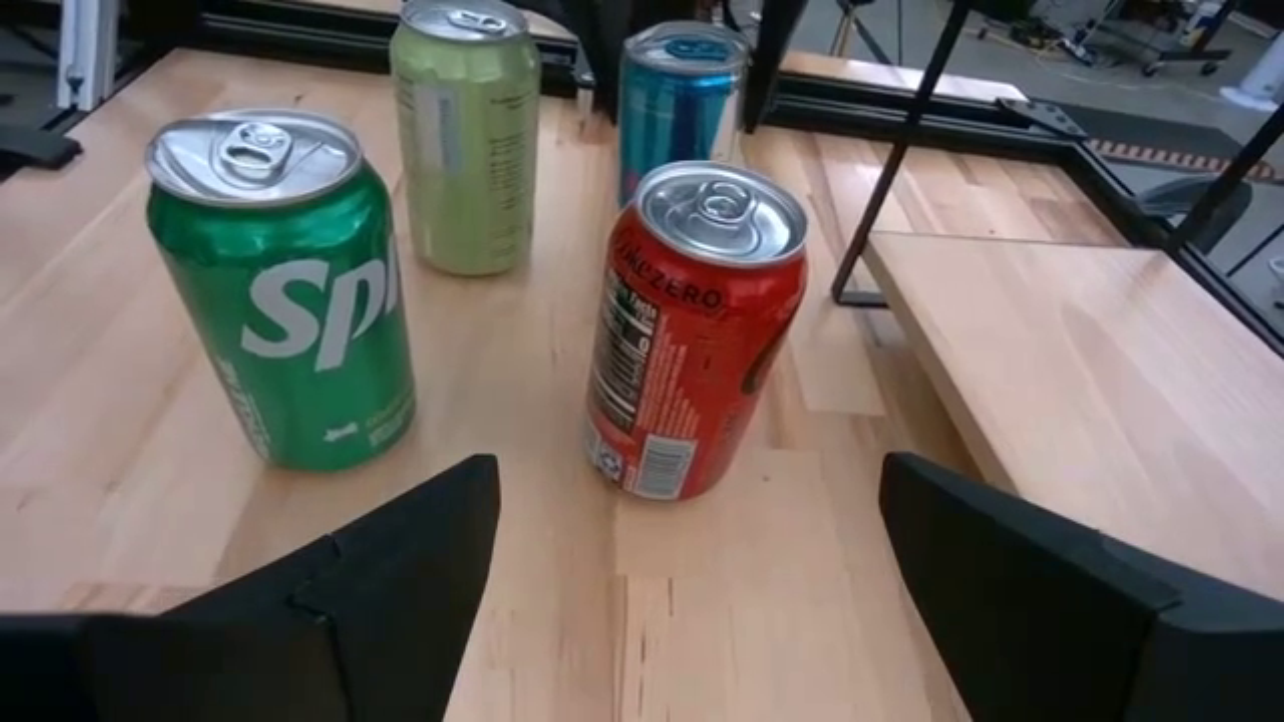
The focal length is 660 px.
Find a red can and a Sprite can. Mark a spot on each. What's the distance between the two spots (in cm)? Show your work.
Red can: at (707, 261), depth: about 18.3 cm
Sprite can: at (269, 209), depth: about 17.5 cm
Offset across the image: about 11.9 cm
Depth offset = 18.3 - 17.5 = 0.8 cm
Distance = sqrt(offset across the image^2 + depth offset^2) = sqrt(11.9^2 + 0.8^2) = 11.9 cm
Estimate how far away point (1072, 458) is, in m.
0.25
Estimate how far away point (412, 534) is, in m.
0.08
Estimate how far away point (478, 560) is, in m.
0.10
